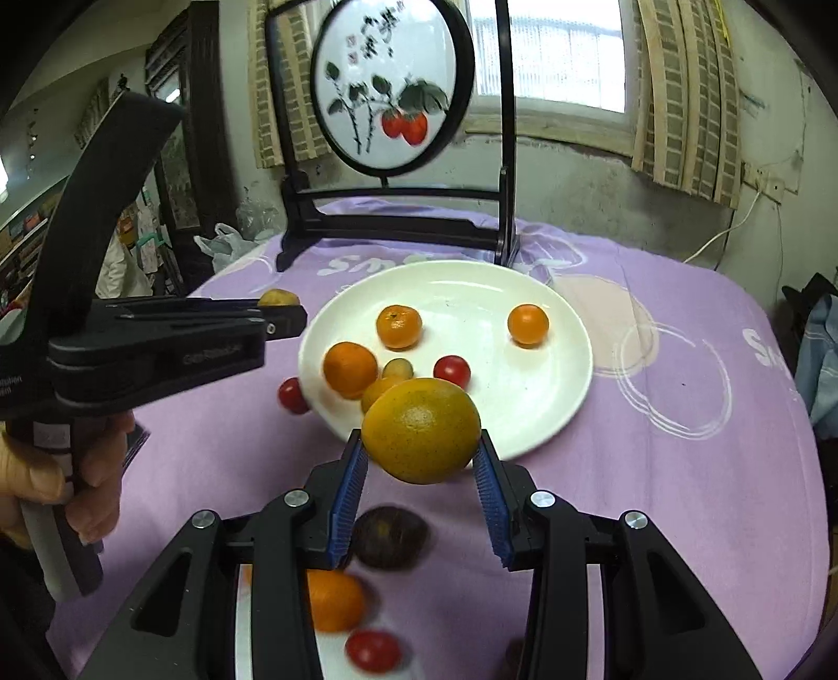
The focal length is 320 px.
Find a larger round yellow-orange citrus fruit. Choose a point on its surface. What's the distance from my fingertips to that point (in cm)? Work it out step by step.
Where the fingertips would meet: at (423, 445), depth ≈ 12.9 cm
Larger round yellow-orange citrus fruit: at (420, 430), depth ≈ 9.9 cm
Forward = object depth − fingertip depth = 9.9 − 12.9 = -3.0 cm
Right of the fingertips ≈ -0.1 cm
Down from the fingertips ≈ -1.3 cm
Straight-line distance = √(forward² + right² + down²) = √((-3.0)² + (-0.1)² + (-1.3)²) = 3.3 cm
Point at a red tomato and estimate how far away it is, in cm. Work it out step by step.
Position in the image: (452, 369)
Edges: (436, 362), (470, 376)
Span in pixels = √((470 − 436)² + (376 − 362)²) = 37 px
Actual span ≈ 2.9 cm
Depth = focal length × actual span ÷ span in pixels = 320 × 2.9 ÷ 37 = 25.1 cm
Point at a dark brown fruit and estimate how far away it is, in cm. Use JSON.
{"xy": [388, 536], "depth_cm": 16.5}
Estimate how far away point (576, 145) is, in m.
0.705
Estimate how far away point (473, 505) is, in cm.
19.7
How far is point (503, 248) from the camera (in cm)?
36.1
